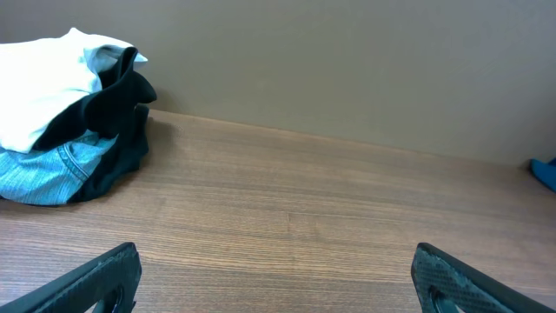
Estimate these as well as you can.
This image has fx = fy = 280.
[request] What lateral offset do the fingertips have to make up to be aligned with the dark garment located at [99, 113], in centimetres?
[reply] left by 22.9 cm
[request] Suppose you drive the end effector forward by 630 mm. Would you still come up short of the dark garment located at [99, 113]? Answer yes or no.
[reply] no
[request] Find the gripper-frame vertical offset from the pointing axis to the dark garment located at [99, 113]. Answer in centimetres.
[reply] down by 3.5 cm
